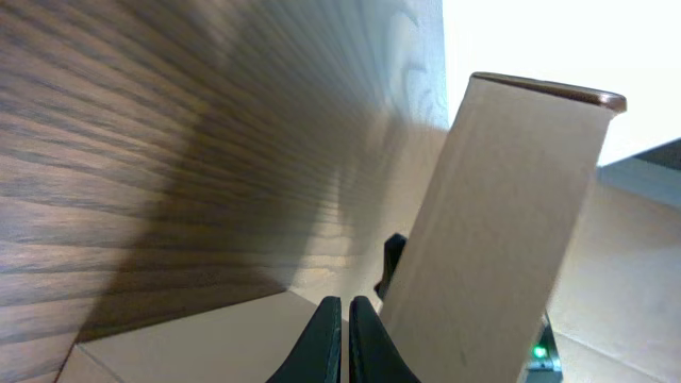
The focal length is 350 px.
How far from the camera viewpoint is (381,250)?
28.19 inches

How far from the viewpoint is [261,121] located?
17.7 cm

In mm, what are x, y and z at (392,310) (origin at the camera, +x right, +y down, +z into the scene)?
(25, 60, 176)

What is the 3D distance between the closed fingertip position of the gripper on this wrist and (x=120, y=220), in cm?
8.8

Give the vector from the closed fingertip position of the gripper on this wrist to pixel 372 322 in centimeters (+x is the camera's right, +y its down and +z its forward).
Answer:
(0.8, -0.5, -1.9)

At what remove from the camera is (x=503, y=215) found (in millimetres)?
164

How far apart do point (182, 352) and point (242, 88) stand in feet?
0.405

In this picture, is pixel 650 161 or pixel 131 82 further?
pixel 650 161

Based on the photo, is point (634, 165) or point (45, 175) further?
point (634, 165)

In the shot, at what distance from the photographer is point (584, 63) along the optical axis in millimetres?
461

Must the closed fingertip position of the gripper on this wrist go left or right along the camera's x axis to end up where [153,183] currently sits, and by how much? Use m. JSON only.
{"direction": "left", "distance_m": 0.071}

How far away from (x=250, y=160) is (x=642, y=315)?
1083mm

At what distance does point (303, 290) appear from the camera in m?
0.355

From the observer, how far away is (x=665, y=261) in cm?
84.8

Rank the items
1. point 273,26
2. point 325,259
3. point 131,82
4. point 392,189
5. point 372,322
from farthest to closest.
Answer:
point 392,189, point 325,259, point 273,26, point 131,82, point 372,322

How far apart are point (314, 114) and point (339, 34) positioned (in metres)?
0.051

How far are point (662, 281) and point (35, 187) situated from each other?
1.173 m

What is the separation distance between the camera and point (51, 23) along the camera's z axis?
0.084 m

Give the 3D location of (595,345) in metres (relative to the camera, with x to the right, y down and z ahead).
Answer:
(0.639, 0.388, 0.866)

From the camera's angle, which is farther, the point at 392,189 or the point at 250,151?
the point at 392,189

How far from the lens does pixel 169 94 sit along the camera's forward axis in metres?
0.122

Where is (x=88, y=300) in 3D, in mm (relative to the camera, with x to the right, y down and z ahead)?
(-93, 40, 125)

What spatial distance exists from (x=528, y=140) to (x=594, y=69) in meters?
0.422

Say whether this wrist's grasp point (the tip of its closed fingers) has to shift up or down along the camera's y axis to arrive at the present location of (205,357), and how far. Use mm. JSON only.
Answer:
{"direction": "down", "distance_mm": 45}

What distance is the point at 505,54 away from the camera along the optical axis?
1.633 feet

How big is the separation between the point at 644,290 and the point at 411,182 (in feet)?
2.225

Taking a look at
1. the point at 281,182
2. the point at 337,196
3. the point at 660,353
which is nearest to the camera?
the point at 281,182
